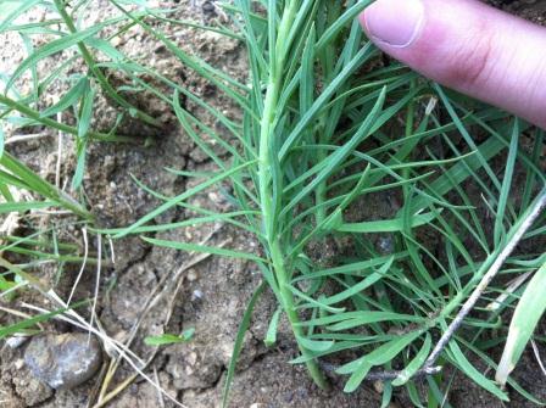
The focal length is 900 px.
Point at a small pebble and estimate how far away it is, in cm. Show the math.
Location: (63, 359)
Edge pixels: (24, 361), (101, 357)
Span in pixels = sqrt((101 - 24)**2 + (361 - 357)**2) = 77 px
Real span ~ 2.2 cm
Distance from the camera = focal length * real span / span in pixels = 900 * 2.2 / 77 = 25.7 cm
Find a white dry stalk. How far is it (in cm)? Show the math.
Location: (98, 275)
Edge pixels: (89, 337), (100, 234)
Span in pixels = sqrt((100 - 89)**2 + (337 - 234)**2) = 104 px
Real span ~ 3.0 cm
Distance from the camera = focal length * real span / span in pixels = 900 * 3.0 / 104 = 26.0 cm
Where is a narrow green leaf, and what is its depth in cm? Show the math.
Location: (414, 363)
Edge pixels: (397, 385), (432, 339)
Span in pixels = sqrt((432 - 397)**2 + (385 - 339)**2) = 58 px
Real span ~ 1.4 cm
Distance from the camera = focal length * real span / span in pixels = 900 * 1.4 / 58 = 21.7 cm
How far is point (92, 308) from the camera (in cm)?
25.8
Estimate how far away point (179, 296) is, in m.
0.254
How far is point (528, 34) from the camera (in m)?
0.218
